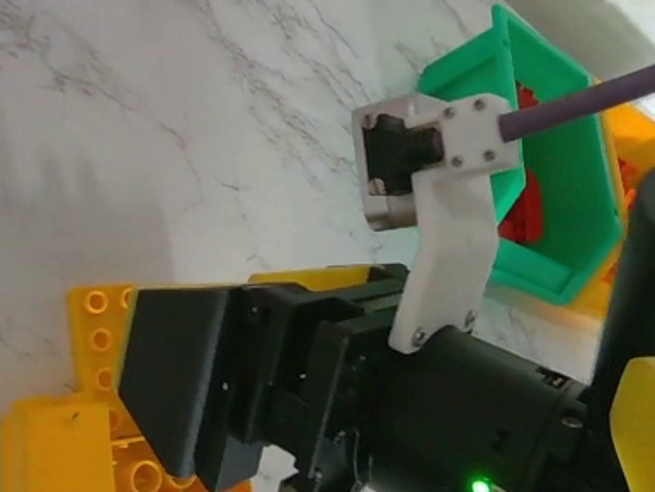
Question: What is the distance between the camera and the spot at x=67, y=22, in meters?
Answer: The camera is separated from the spot at x=67, y=22 by 0.315 meters.

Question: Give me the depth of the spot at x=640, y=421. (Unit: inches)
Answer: The estimated depth of the spot at x=640, y=421 from the camera is 3.9 inches.

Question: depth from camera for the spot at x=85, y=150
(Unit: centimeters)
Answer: The spot at x=85, y=150 has a depth from the camera of 30.4 centimeters.

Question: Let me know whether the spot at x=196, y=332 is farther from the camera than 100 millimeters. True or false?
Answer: true

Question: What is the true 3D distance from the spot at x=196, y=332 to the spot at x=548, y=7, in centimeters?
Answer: Straight-line distance, the spot at x=196, y=332 to the spot at x=548, y=7: 62.8 centimeters.

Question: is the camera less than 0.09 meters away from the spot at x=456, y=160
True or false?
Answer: false

